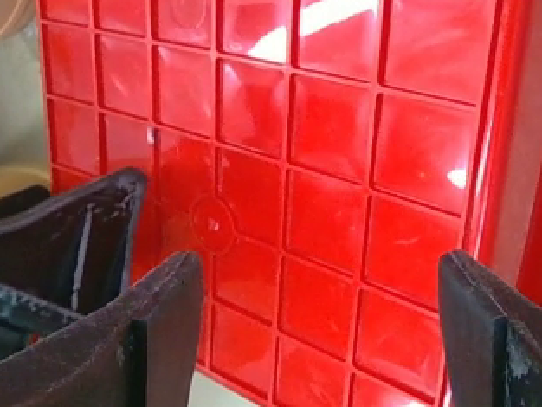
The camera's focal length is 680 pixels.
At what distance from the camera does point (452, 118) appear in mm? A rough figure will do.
221
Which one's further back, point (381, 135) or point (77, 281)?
point (77, 281)
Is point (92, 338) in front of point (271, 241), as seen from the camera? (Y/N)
Y
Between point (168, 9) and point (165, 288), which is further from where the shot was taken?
point (168, 9)
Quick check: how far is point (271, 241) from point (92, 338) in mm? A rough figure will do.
197
